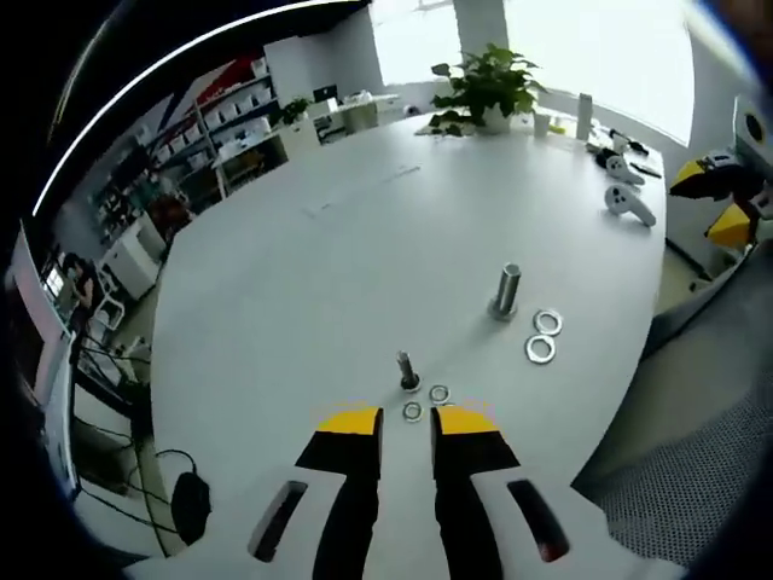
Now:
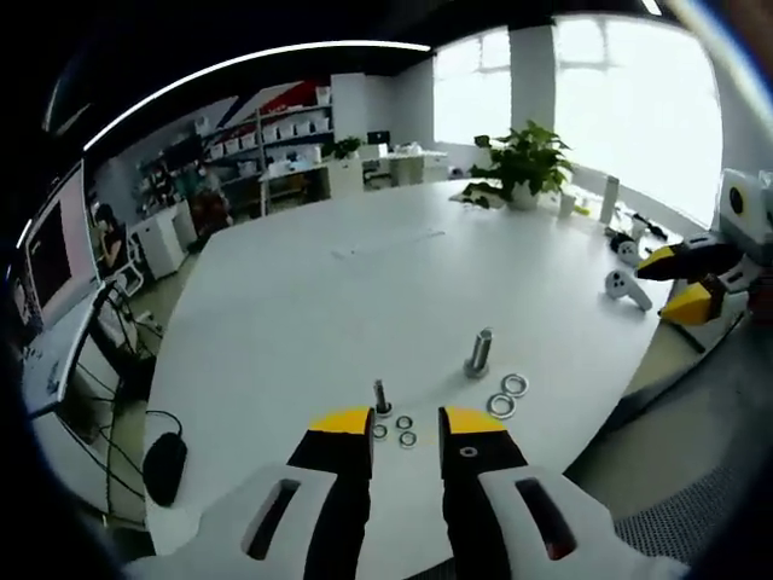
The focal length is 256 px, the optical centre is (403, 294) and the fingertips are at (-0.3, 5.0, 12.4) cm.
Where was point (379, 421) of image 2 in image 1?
[409, 398]
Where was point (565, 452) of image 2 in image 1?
[614, 391]
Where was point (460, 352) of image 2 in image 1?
[478, 294]
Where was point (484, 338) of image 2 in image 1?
[512, 274]
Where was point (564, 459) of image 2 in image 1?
[614, 400]
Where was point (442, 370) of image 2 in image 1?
[464, 318]
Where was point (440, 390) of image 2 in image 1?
[467, 343]
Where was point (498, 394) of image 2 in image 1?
[533, 336]
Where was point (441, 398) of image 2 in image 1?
[471, 352]
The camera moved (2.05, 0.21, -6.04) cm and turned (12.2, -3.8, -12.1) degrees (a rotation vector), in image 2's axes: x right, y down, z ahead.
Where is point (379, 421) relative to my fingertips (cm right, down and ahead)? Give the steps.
Same point in image 1: (409, 398)
Lens distortion: too large to triangulate
Depth ~ 26.5 cm
Right of the camera ~ -2.7 cm
Down from the camera ~ 14.4 cm
From the fingertips = (right, down, depth) - fingertips = (-2.7, 14.4, 26.5) - (-0.3, 5.0, 12.4) = (-2.4, 9.4, 14.1) cm
Between the fingers? no
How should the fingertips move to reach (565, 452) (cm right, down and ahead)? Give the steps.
Same point in image 1: (614, 391)
Lens distortion: too large to triangulate
Depth ~ 20.4 cm
Right of the camera ~ 18.4 cm
Down from the camera ~ 17.8 cm
From the fingertips = (right, down, depth) - fingertips = (18.4, 17.8, 20.4) - (-0.3, 5.0, 12.4) = (18.7, 12.8, 8.0) cm
Between the fingers? no
